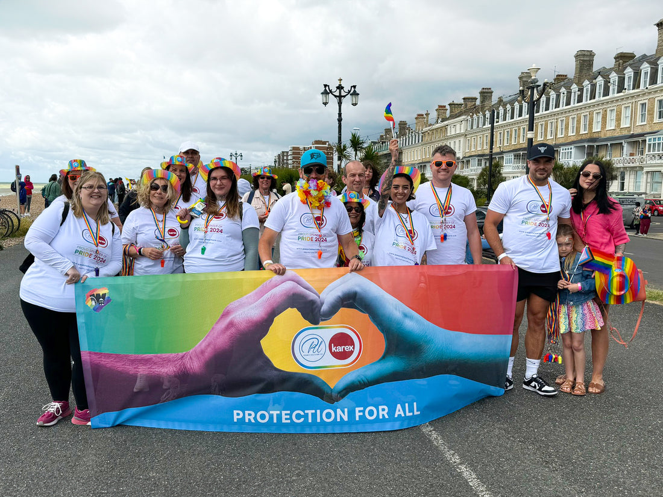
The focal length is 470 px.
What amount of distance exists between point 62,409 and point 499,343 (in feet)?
11.9

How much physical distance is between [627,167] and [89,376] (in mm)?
52990

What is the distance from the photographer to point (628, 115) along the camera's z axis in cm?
4631

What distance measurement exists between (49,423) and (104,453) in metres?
0.74

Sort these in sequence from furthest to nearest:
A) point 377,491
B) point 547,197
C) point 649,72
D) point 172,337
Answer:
point 649,72 > point 547,197 > point 172,337 > point 377,491

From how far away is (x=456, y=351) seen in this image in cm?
383

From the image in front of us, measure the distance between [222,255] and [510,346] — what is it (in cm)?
261

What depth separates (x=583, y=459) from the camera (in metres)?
3.15

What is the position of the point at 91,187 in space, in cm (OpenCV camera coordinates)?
(-184, -47, 362)

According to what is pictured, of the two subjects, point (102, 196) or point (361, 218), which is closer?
point (102, 196)

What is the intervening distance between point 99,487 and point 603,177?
181 inches

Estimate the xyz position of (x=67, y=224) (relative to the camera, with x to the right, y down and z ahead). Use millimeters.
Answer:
(-1992, -182, 3557)

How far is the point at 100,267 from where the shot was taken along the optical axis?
3709mm

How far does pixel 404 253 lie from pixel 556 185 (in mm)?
1554

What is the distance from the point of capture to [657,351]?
17.7ft

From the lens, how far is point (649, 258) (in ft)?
47.4

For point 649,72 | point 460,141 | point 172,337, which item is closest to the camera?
point 172,337

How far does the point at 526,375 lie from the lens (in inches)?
173

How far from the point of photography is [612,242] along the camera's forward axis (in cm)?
424

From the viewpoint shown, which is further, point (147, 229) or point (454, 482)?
point (147, 229)

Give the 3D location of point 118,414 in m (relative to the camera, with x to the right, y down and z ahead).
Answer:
(-1.62, 1.26, 3.58)

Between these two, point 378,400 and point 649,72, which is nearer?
point 378,400

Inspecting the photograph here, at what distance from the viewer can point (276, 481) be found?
2.90 meters
